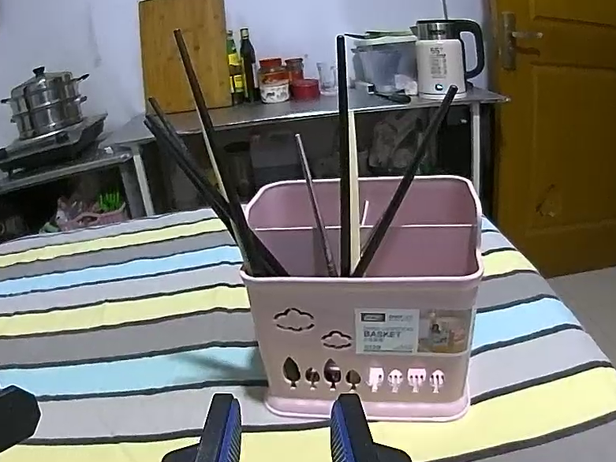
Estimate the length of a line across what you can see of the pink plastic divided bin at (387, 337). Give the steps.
True size: about 13.7 cm
Edges: (248, 298), (476, 298)
Size in the image = 476 - 248 = 228 px
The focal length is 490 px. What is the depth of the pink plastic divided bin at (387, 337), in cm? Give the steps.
Depth = focal length * true size / size in the image = 490 * 13.7 / 228 = 29.4 cm
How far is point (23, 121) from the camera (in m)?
1.35
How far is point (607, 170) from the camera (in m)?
1.49
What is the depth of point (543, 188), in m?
1.51
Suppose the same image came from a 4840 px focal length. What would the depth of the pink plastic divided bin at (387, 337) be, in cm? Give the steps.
Depth = focal length * true size / size in the image = 4840 * 13.7 / 228 = 290.8 cm
